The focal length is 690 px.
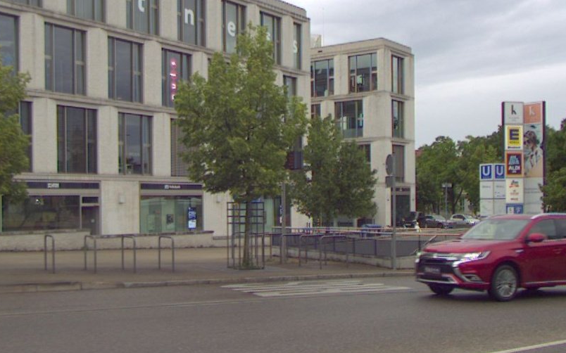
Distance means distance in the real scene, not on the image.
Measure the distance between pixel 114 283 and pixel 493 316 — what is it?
322 inches

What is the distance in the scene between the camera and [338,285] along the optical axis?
15381 mm

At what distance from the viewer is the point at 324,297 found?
13.4 meters

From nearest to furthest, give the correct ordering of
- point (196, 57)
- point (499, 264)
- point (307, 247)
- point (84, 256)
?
point (499, 264) → point (84, 256) → point (307, 247) → point (196, 57)

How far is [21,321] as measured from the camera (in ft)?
32.2

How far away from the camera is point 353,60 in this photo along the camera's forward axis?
215 ft

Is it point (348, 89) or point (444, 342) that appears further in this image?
point (348, 89)

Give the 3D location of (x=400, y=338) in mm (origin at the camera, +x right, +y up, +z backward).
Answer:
(1416, -1926, -8770)

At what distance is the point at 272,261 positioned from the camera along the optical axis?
66.1 feet

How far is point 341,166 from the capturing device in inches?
1404

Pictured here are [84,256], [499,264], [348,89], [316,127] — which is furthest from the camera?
[348,89]

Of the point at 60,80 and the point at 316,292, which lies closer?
the point at 316,292

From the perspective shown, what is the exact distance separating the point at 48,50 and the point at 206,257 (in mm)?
17990

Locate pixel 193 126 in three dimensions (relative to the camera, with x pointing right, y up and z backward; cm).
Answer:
(-249, 131, -1904)

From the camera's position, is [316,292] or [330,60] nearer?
[316,292]

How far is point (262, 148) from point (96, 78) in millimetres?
20743

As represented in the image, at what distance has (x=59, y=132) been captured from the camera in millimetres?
34900

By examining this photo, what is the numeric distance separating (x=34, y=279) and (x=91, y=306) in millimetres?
3394

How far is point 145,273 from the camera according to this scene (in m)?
16.2

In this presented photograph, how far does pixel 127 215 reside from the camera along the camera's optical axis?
1494 inches

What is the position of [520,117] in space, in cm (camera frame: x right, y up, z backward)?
(1801, 427, -5658)

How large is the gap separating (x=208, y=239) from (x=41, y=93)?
38.7 feet

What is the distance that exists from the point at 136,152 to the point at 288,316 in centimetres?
3591
